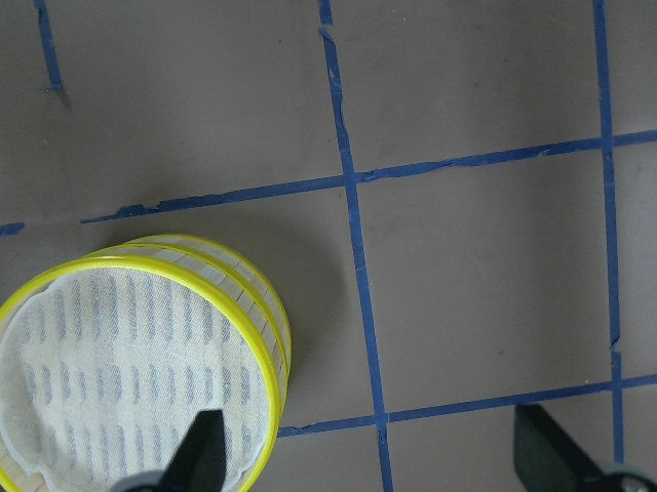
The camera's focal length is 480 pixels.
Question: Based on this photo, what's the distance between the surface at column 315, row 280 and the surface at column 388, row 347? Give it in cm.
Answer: About 9.7 centimeters.

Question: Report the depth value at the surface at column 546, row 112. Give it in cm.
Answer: About 42.6 centimeters.

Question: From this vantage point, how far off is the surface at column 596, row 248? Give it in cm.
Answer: About 44.7 centimeters.

